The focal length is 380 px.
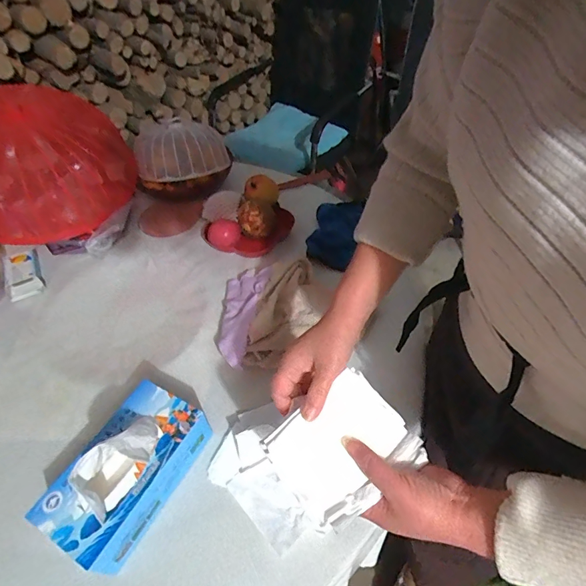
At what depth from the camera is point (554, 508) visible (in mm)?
299

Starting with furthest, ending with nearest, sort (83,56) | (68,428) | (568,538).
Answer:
(83,56) → (68,428) → (568,538)

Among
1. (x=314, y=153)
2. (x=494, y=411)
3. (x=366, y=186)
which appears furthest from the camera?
(x=366, y=186)

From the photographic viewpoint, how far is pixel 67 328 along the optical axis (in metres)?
0.728

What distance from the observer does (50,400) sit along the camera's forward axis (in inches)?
24.60

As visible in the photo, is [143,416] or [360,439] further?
[143,416]

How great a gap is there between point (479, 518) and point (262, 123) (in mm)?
1570

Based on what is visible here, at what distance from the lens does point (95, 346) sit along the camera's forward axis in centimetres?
70.0

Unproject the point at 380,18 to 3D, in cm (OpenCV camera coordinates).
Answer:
(31.0, -97.8, 136.4)

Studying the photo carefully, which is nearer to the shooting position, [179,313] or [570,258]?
[570,258]

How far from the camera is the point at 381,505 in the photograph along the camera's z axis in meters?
0.370

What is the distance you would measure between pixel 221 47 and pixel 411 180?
4.375 ft

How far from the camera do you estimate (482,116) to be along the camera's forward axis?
0.798ft

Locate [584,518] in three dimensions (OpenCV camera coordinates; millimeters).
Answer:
(219, 169, 288)

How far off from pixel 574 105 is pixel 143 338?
0.703 meters

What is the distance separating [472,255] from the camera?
308 millimetres

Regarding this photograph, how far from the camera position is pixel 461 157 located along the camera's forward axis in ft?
0.905

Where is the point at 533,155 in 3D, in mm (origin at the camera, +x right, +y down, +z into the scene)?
(135, -77, 215)

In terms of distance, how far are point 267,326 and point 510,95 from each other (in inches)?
20.26

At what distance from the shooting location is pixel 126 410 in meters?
0.543

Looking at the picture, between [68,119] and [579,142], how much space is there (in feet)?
3.204

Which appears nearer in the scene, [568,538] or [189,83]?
[568,538]

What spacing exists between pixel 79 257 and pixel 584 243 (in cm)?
88.5
